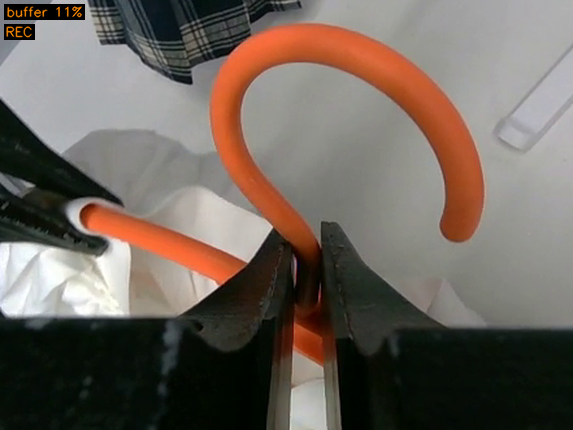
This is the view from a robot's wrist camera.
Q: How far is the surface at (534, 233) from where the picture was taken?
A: 17.4 inches
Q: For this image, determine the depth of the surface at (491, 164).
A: 18.3 inches
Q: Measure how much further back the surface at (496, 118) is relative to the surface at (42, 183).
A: 10.7 inches
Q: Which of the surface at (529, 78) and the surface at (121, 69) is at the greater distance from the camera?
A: the surface at (121, 69)
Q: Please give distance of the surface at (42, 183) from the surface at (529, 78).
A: 17.4 inches
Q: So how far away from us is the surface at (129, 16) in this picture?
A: 16.2 inches
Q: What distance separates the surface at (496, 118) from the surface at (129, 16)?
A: 13.5 inches
